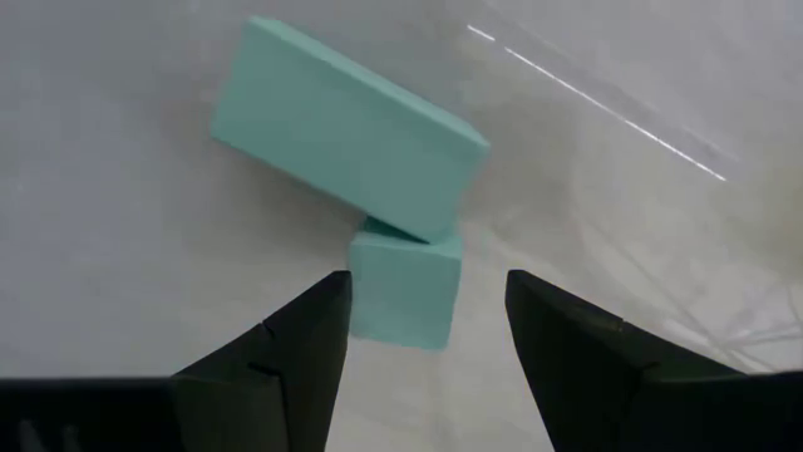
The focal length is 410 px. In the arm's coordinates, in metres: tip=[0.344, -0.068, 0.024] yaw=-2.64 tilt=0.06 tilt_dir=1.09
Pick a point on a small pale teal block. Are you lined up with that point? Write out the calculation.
Small pale teal block: at (404, 291)
Going straight down, the gripper lands at: (436, 288)
Offset right in the picture ≈ -0.009 m
Offset up in the picture ≈ -0.001 m
Picture right, in the arm's axes = (cos(yaw), sin(yaw)) = (cos(-2.64), sin(-2.64)) = (-0.877, -0.481)
Picture up, in the arm's axes = (-sin(yaw), cos(yaw)) = (0.481, -0.877)
Move = offset right × picture right + offset up × picture up = -0.009 × (-0.877, -0.481) + (-0.001) × (0.481, -0.877) = (0.007, 0.005) m
Target = tip + move = (0.344, -0.068) + (0.007, 0.005) = (0.351, -0.063) m
Length of the move = √(0.007² + 0.005²) = 0.009 m
Lined up (within 0.02 m)? 0.009 < 0.02, so yes
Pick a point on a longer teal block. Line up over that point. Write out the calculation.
Longer teal block: at (345, 126)
Going straight down, the gripper lands at: (436, 288)
Offset right in the picture ≈ -0.023 m
Offset up in the picture ≈ 0.043 m
Picture right, in the arm's axes = (cos(yaw), sin(yaw)) = (cos(-2.64), sin(-2.64)) = (-0.877, -0.481)
Picture up, in the arm's axes = (-sin(yaw), cos(yaw)) = (0.481, -0.877)
Move = offset right × picture right + offset up × picture up = -0.023 × (-0.877, -0.481) + 0.043 × (0.481, -0.877) = (0.041, -0.027) m
Target = tip + move = (0.344, -0.068) + (0.041, -0.027) = (0.385, -0.095) m
Length of the move = √(0.041² + (-0.027)²) = 0.049 m
Lined up before the move (within 0.02 m)? 0.049 ≥ 0.02, so no
